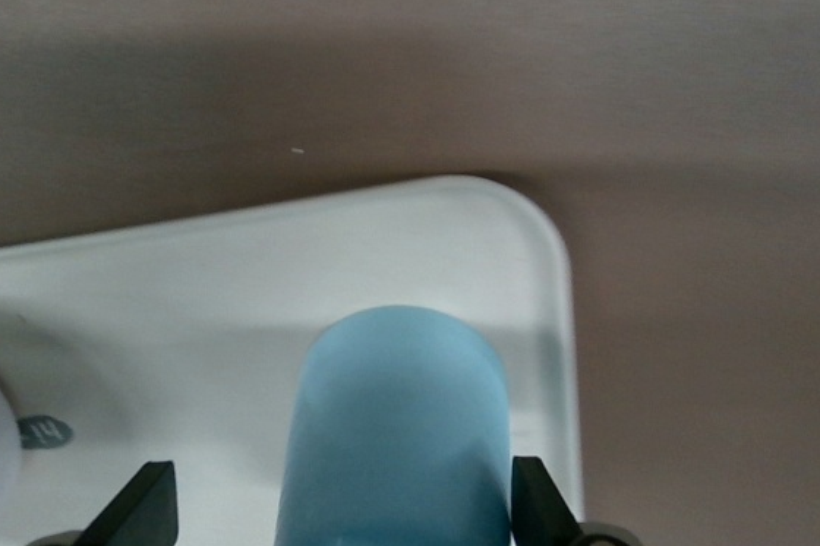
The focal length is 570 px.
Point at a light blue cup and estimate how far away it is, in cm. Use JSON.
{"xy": [396, 494], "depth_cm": 12.7}
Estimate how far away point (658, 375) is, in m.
0.197
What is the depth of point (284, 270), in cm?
18.7
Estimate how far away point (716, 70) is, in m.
0.160
